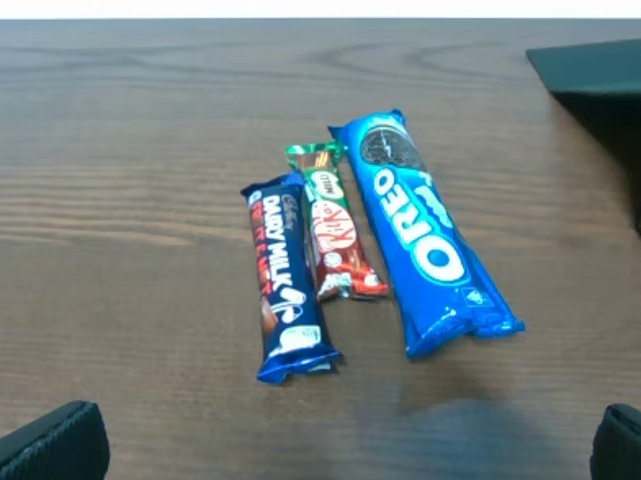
What's the camera-distance offset of the point at (131, 93) beyond the point at (581, 453)? (in centimeters) 24.2
Range to the point at (192, 131)? (in centimeters) 42.2
what depth is the point at (442, 217) at
(in centimeters) 28.3
Could you estimate how far the point at (139, 146) is from the camera? (in centimeters) 40.9
Estimate the distance from the camera to the point at (414, 36). (in centimeters) 53.5
